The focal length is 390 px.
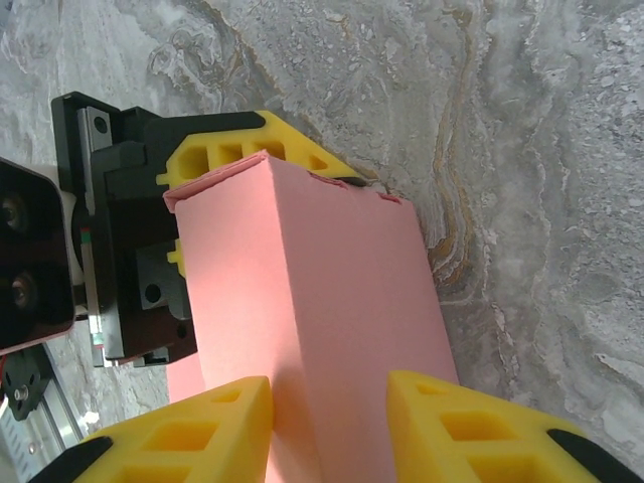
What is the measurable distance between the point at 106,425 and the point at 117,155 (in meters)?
0.267

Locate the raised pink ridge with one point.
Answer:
[322, 303]

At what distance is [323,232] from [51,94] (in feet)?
1.350

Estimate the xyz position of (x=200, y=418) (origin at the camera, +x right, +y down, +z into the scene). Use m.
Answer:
(-0.022, 0.032, 0.071)

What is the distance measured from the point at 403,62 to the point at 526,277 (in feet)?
0.371

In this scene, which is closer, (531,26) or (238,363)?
(238,363)

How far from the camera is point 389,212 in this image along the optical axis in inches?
5.99

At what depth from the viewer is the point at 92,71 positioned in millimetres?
346

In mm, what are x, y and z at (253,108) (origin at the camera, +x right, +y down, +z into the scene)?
(-43, -81, 238)

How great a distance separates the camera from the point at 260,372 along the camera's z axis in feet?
0.313

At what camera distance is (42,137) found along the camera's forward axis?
392mm

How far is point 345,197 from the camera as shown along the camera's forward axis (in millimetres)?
126

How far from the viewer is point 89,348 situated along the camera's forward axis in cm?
32.3

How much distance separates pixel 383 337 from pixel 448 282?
0.061m

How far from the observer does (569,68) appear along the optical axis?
15.0 centimetres

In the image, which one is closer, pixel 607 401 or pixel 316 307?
pixel 316 307

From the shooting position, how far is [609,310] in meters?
0.139

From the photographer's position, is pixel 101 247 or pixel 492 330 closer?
pixel 101 247
